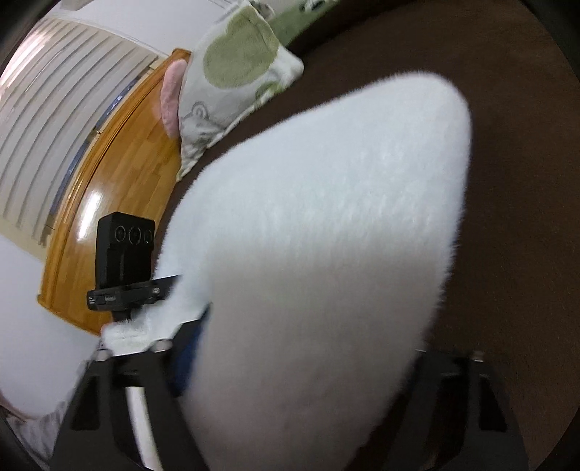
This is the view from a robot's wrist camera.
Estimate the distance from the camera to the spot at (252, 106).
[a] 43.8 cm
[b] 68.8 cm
[a]
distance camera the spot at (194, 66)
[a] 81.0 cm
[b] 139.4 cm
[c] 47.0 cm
[c]
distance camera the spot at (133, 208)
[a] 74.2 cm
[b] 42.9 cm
[a]
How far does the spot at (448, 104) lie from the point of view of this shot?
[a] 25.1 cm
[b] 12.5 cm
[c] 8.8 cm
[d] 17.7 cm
[c]
